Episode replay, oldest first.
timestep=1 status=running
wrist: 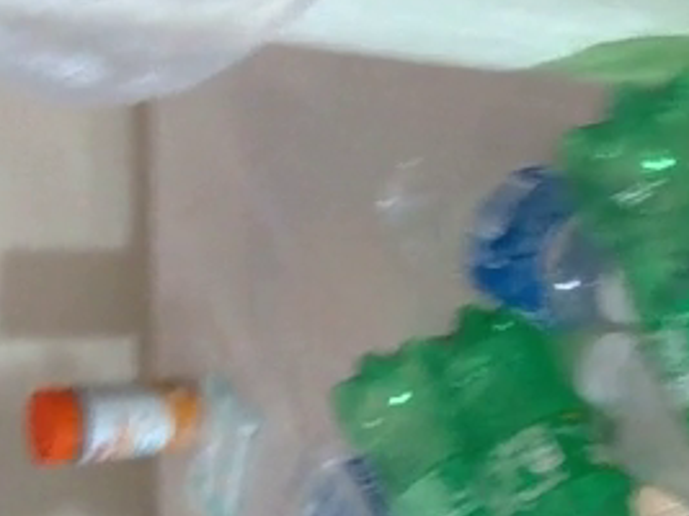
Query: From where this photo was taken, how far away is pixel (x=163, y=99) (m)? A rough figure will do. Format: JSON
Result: {"value_m": 0.81}
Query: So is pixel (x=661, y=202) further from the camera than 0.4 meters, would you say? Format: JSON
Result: {"value": false}
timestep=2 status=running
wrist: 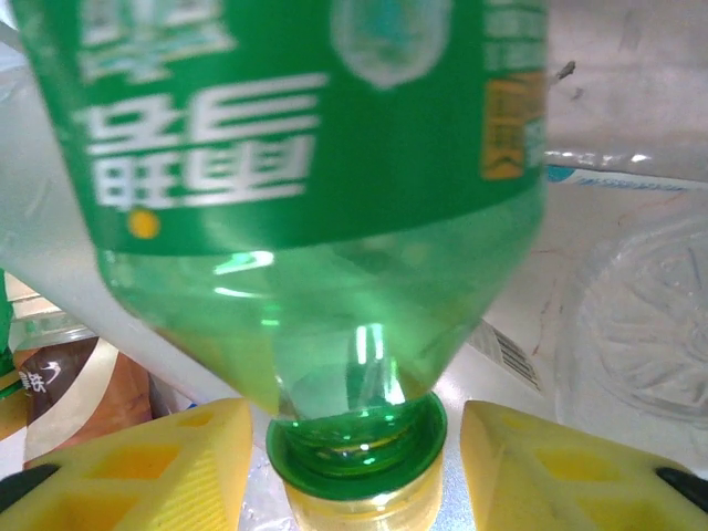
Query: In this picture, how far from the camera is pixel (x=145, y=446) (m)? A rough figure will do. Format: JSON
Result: {"value_m": 0.07}
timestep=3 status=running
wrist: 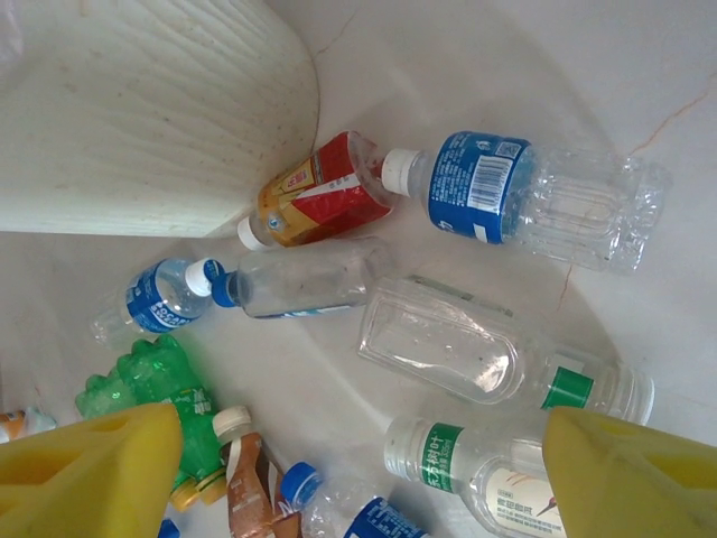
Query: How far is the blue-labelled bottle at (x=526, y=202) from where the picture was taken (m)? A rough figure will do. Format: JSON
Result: {"value_m": 0.24}
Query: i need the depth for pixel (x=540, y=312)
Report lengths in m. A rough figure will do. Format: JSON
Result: {"value_m": 0.29}
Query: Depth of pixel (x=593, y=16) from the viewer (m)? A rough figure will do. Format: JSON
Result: {"value_m": 0.28}
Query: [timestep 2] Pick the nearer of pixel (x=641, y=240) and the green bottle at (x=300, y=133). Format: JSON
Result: {"value": "green bottle at (x=300, y=133)"}
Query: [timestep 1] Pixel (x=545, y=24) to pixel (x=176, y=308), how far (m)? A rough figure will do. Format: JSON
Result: {"value_m": 0.55}
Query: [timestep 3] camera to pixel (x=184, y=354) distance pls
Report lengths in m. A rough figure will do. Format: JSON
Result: {"value_m": 0.43}
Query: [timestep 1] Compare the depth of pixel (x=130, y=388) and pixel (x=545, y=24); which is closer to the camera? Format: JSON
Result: {"value": "pixel (x=545, y=24)"}
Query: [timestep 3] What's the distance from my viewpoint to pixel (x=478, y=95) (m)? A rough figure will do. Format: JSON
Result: {"value_m": 0.31}
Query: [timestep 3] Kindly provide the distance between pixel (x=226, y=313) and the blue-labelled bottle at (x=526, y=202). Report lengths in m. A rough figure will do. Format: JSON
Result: {"value_m": 0.30}
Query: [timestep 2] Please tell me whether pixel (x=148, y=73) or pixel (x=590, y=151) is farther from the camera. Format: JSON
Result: {"value": "pixel (x=590, y=151)"}
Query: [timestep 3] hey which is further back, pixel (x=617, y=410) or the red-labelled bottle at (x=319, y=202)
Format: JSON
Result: {"value": "red-labelled bottle at (x=319, y=202)"}
